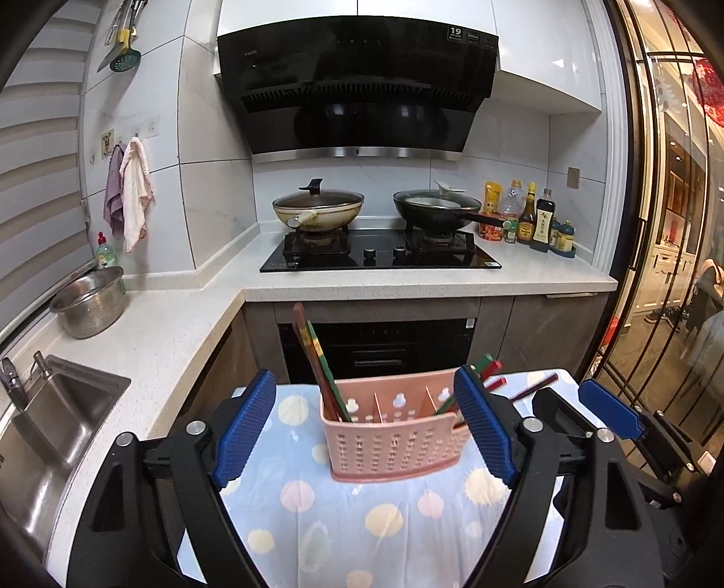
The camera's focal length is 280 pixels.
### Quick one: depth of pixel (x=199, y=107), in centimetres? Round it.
58 centimetres.

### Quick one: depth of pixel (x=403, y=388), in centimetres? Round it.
32 centimetres.

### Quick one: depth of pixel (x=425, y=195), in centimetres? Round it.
91 centimetres.

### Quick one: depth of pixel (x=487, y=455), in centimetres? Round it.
8 centimetres.

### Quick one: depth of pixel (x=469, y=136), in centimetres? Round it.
105 centimetres.

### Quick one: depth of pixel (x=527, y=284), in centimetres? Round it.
73 centimetres.

